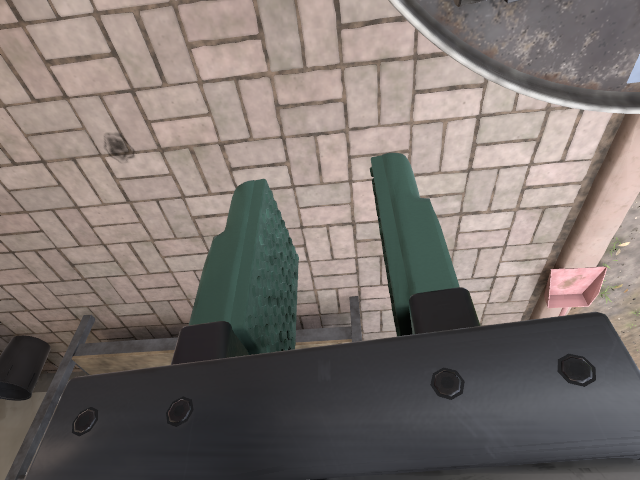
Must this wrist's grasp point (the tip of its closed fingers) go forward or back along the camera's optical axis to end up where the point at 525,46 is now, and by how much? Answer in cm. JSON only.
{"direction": "forward", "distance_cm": 14.5}

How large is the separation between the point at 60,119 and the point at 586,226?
1885 mm

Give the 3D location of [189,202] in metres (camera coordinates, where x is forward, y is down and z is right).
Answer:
(1.509, -0.141, -0.491)

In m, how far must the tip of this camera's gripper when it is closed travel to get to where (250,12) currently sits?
1.10

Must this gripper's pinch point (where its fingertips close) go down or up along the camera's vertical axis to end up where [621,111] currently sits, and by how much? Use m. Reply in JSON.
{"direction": "up", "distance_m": 0.085}

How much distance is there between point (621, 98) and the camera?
0.30 meters

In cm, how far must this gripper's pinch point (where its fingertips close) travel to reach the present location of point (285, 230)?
1.6

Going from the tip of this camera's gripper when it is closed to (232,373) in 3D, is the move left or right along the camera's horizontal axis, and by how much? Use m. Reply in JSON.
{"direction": "left", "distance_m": 0.018}

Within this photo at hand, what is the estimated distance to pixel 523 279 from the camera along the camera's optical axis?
6.065 ft

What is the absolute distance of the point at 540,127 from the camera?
1.29 meters

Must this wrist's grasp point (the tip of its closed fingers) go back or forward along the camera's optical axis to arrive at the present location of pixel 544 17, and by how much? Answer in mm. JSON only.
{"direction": "forward", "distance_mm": 132}

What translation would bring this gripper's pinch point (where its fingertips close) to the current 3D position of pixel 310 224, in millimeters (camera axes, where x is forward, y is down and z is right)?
(1463, -53, -41)

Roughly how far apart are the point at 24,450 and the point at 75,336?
1.690 feet

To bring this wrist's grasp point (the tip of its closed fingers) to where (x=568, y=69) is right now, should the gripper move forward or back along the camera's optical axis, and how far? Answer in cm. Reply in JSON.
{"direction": "forward", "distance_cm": 15.7}

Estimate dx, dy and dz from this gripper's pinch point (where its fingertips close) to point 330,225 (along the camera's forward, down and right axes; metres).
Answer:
(1.471, -0.049, 0.039)

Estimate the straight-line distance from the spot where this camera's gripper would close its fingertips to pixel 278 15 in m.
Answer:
1.09

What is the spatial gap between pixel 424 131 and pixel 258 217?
1.29 m

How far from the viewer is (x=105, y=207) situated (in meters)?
1.53

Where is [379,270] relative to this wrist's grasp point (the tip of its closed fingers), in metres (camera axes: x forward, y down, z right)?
(1.670, 0.146, 0.264)

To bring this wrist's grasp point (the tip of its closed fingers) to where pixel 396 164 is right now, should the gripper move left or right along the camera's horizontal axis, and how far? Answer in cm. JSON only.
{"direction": "right", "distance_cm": 1.7}
